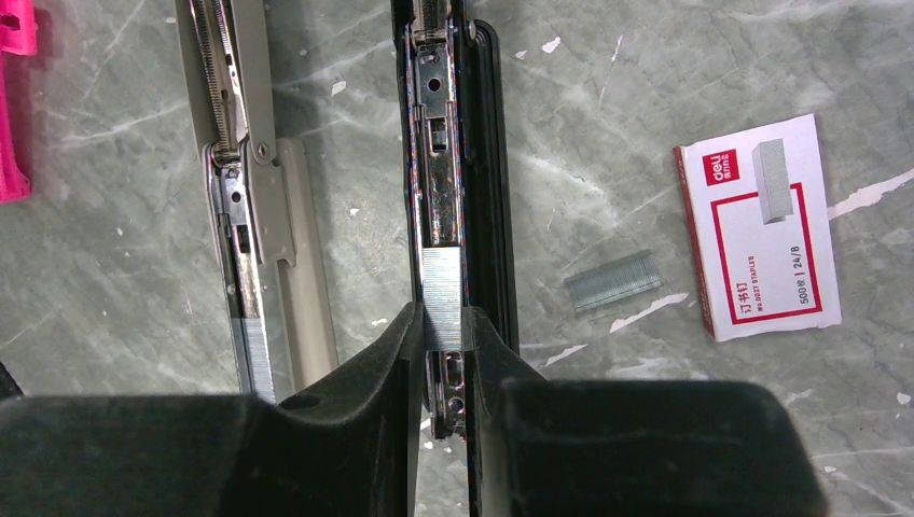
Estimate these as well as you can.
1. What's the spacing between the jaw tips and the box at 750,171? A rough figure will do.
Something like 0.11 m.
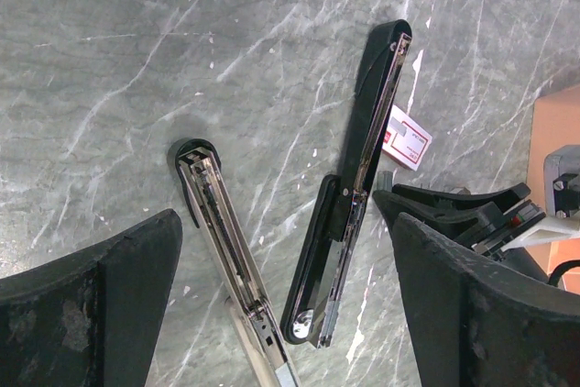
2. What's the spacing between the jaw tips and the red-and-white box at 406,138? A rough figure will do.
Something like 0.25 m.
